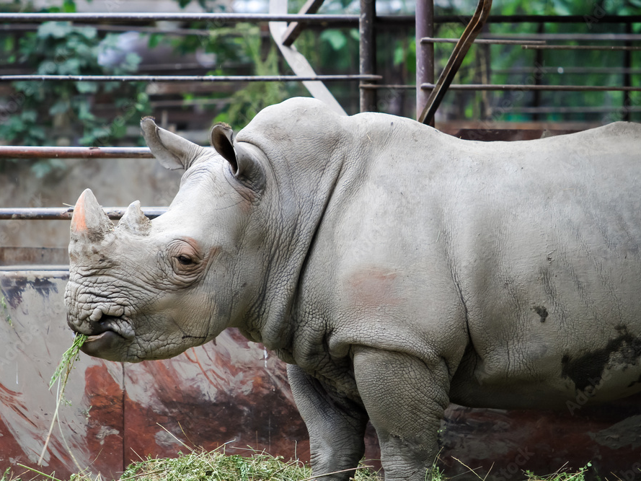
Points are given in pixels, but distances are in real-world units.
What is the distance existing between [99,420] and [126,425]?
164mm

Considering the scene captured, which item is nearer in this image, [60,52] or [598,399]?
[598,399]

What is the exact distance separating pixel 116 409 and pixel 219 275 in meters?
2.67

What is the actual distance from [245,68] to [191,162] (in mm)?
18445

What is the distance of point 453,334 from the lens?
5875mm

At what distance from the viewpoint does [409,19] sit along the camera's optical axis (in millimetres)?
11208

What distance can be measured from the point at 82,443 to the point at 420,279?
3262 millimetres

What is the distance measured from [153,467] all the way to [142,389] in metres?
0.53

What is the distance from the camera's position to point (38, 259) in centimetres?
1057

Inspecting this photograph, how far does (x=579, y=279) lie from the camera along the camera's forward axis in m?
5.98

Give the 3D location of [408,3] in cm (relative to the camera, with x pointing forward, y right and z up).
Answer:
(2856, 176, 476)

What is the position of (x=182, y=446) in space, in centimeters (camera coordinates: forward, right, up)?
(838, -81, -121)

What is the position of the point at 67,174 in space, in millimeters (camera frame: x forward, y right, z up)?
(20868, -3715, 974)

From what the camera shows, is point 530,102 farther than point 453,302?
Yes

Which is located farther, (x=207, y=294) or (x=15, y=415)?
(x=15, y=415)

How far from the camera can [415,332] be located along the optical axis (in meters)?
5.80

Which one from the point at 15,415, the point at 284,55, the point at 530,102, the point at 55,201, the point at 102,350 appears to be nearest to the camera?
the point at 102,350

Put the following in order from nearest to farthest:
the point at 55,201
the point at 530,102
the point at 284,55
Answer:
1. the point at 284,55
2. the point at 55,201
3. the point at 530,102

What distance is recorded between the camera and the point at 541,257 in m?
5.98

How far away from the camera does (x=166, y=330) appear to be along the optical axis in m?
5.83

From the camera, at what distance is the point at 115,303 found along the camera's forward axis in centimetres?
562

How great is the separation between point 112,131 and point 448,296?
16.8m

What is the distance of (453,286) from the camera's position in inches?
233
